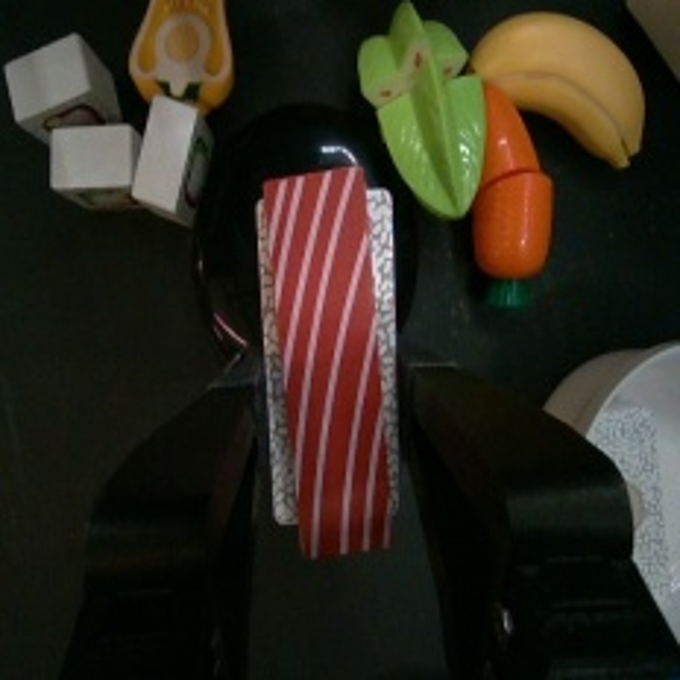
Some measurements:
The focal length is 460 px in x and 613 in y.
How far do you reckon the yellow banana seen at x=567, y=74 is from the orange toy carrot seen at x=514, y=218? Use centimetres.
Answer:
approximately 6.2 centimetres
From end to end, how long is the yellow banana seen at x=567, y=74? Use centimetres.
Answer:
approximately 8.2 centimetres
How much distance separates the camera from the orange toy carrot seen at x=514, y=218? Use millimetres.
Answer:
approximately 209 millimetres
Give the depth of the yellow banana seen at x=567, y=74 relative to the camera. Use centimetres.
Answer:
approximately 21.9 centimetres
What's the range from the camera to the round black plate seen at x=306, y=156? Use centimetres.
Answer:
approximately 23.0 centimetres
